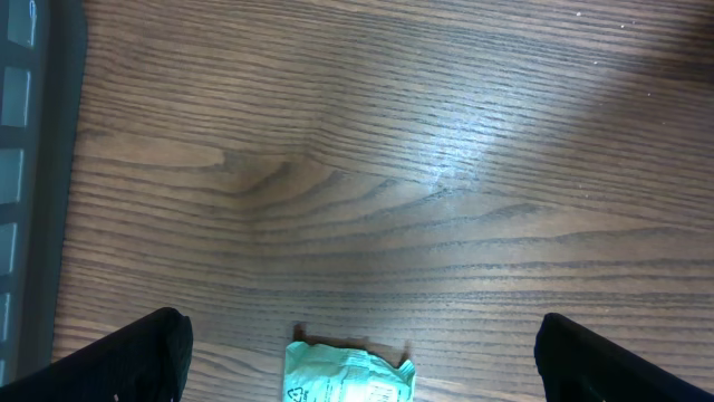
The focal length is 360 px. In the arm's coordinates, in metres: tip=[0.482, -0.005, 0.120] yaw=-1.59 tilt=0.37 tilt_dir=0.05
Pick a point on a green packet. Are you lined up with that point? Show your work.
Green packet: at (333, 374)
Where the gripper would land: (362, 239)
Error right in the image ≈ -0.016 m
Error up in the image ≈ -0.076 m
Image right, in the arm's axes = (cos(yaw), sin(yaw)) = (cos(-1.59), sin(-1.59)) = (-0.019, -1.000)
Image up, in the arm's axes = (-sin(yaw), cos(yaw)) = (1.000, -0.019)
Move = error right × image right + error up × image up = -0.016 × (-0.019, -1.000) + (-0.076) × (1.000, -0.019) = (-0.076, 0.017) m
Goal = tip + move = (0.482, -0.005) + (-0.076, 0.017) = (0.406, 0.012) m
Length of the move = √((-0.076)² + 0.017²) = 0.078 m
Lined up (within 0.02 m)? 0.078 ≥ 0.02, so no
